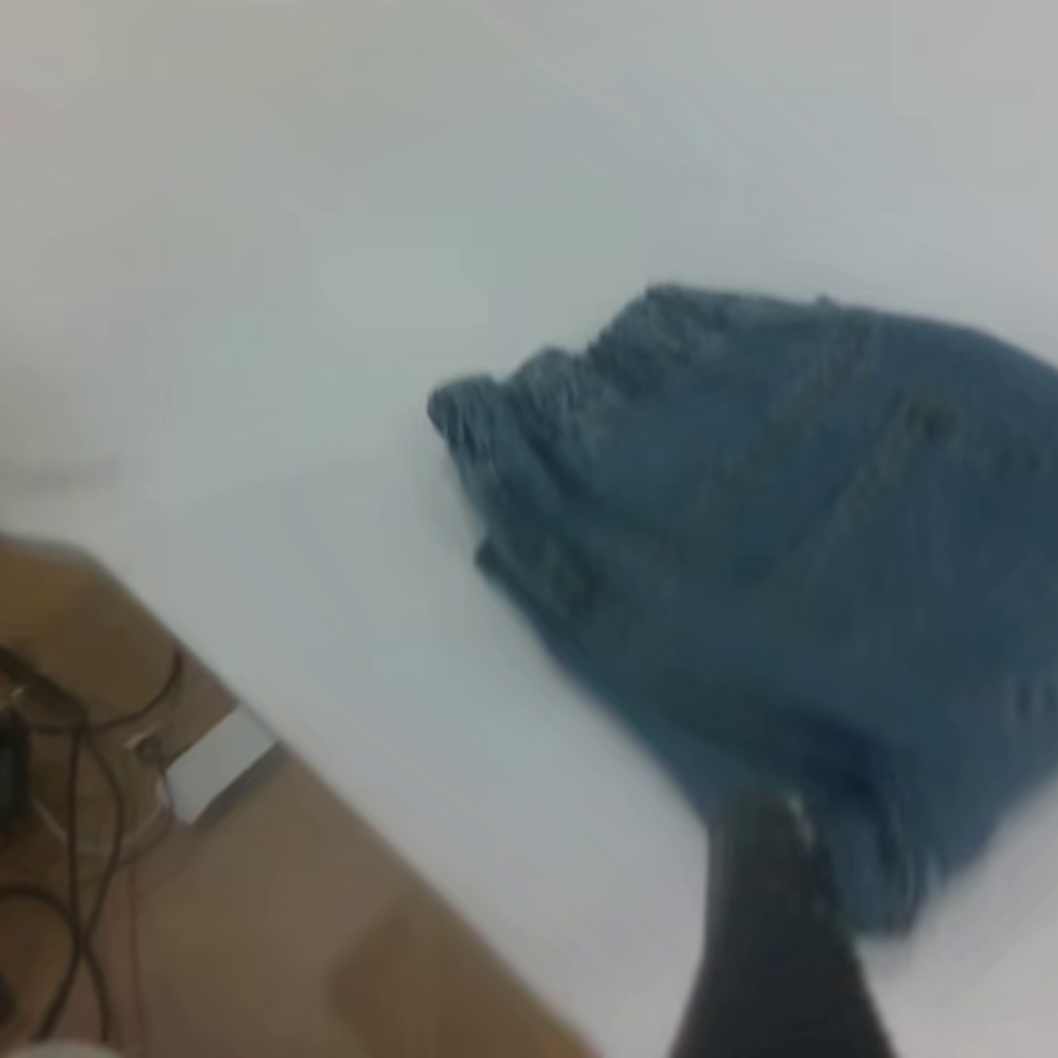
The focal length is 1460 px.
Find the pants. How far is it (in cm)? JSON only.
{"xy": [890, 556], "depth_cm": 55.3}
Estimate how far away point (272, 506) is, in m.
0.658
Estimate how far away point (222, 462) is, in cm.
67.5
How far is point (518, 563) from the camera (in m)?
0.574
